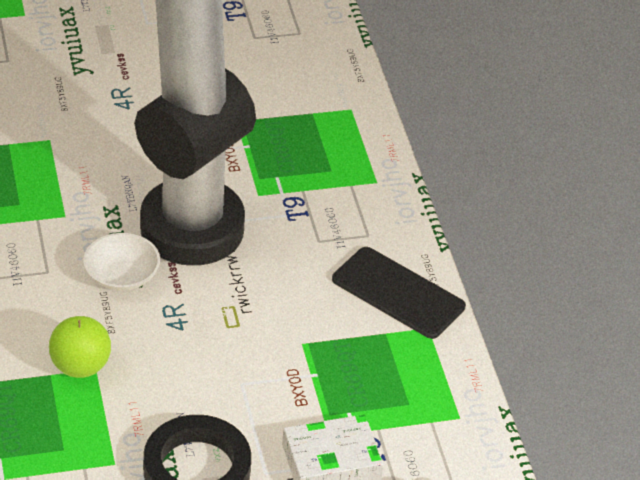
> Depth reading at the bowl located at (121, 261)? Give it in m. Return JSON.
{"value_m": 2.4}
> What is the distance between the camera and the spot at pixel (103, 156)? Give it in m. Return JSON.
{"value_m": 2.6}
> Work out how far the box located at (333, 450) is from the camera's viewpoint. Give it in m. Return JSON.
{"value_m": 2.2}
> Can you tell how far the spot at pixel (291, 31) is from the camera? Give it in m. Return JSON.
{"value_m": 2.8}
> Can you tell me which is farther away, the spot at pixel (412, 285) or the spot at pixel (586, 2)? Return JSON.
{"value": "spot at pixel (586, 2)"}
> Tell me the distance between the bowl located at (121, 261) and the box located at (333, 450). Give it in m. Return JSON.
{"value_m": 0.4}
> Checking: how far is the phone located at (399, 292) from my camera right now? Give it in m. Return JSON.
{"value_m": 2.4}
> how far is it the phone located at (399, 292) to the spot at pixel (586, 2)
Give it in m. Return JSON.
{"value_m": 1.7}
